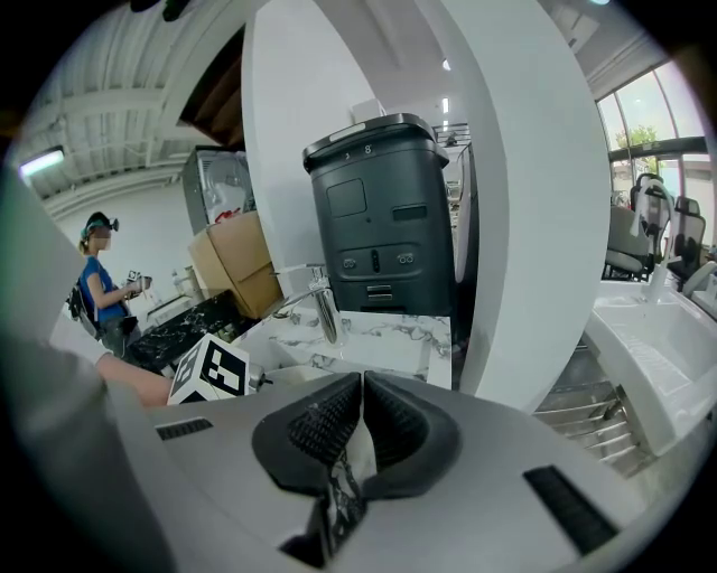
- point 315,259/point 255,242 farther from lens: point 315,259
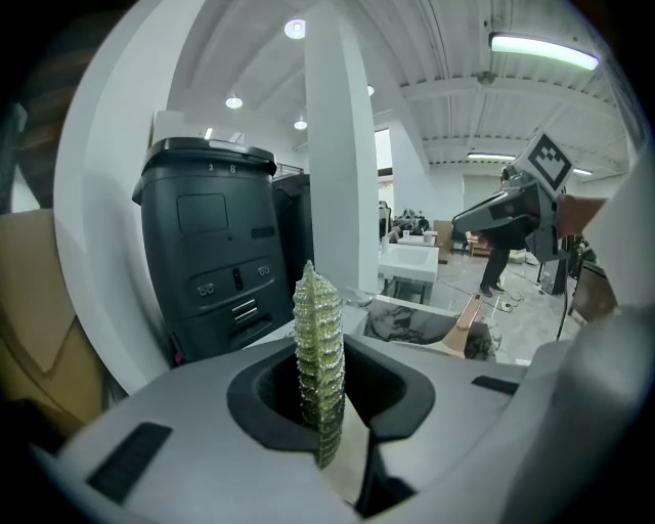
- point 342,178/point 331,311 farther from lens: point 342,178
